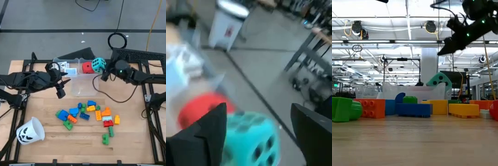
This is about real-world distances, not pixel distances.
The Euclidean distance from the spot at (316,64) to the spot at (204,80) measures 247 centimeters.
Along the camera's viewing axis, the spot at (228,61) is 219 centimeters out.
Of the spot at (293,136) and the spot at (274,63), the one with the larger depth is the spot at (274,63).
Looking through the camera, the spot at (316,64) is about 251 centimeters away.
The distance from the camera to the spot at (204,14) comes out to 284 centimeters.
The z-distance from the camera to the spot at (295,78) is 260 centimeters.
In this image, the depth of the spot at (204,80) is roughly 40 centimeters.
